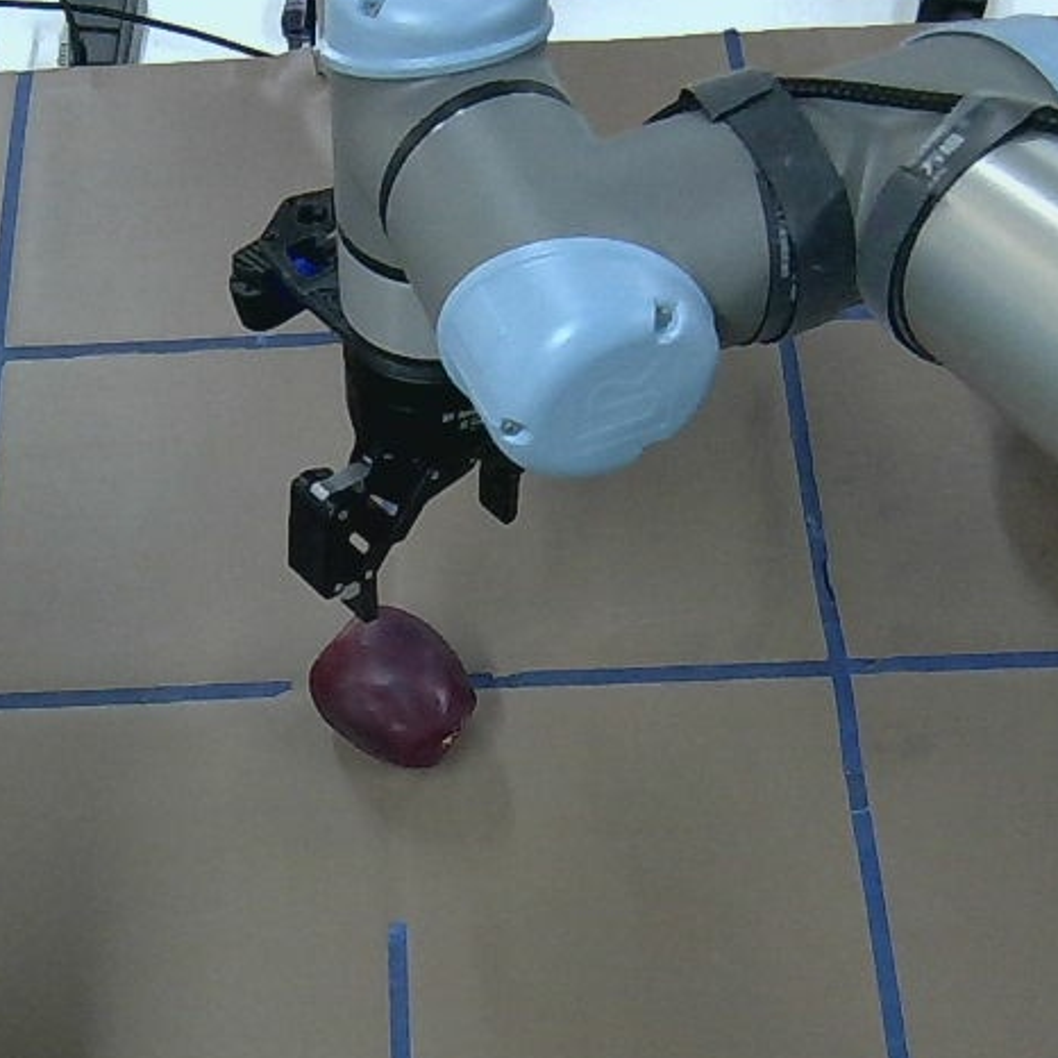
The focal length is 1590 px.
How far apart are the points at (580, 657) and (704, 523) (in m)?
0.114
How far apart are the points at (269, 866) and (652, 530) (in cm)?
29.4
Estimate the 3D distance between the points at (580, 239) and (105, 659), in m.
0.496
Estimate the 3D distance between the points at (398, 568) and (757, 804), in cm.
24.1
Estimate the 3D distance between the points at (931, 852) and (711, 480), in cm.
24.9
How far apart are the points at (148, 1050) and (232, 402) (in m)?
0.396
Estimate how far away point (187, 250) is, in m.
1.024
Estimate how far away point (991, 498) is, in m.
0.910
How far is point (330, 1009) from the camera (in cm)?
81.0
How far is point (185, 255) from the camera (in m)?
1.021
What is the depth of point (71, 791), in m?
0.868
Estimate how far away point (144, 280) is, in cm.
100.6
